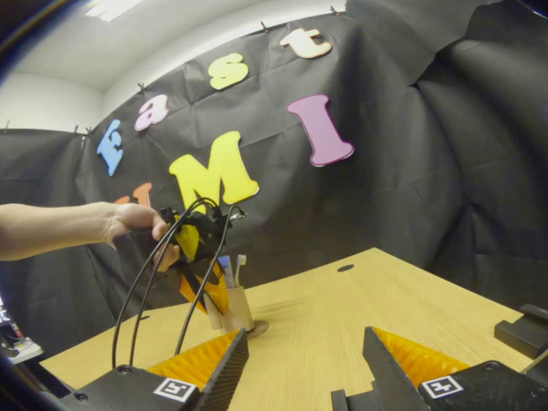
The spot at (x=421, y=357) has a depth from the camera of 3 in.
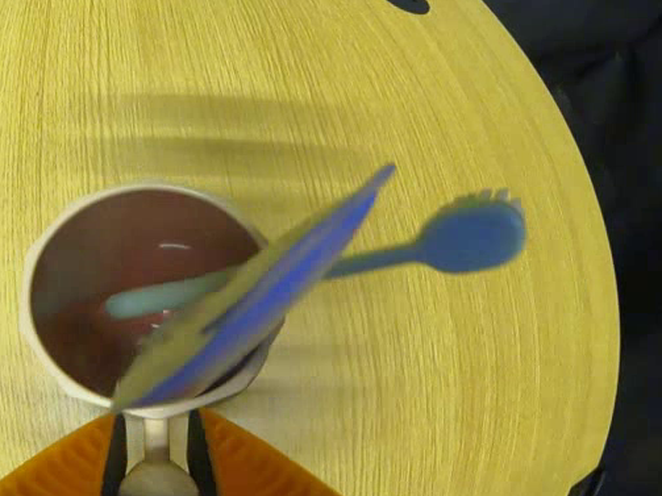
The spot at (x=471, y=446) has a depth from the camera of 12 in.
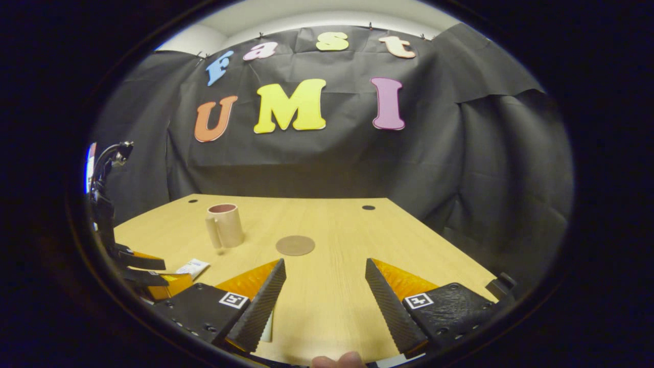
The spot at (x=299, y=249) has a depth from the camera of 13 in.
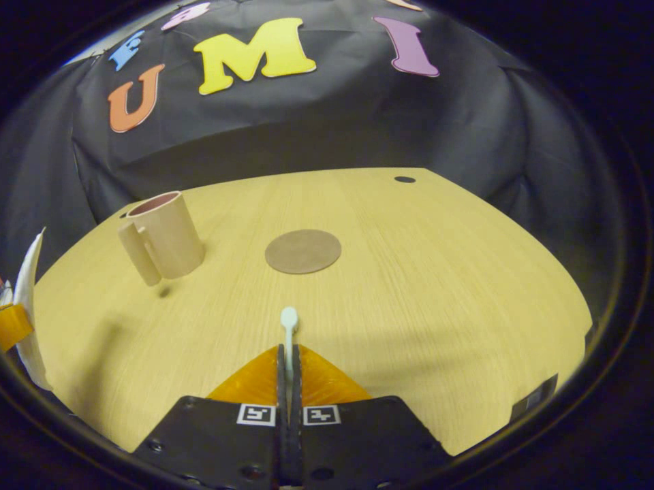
The spot at (x=137, y=239) has a depth from the camera of 6 in.
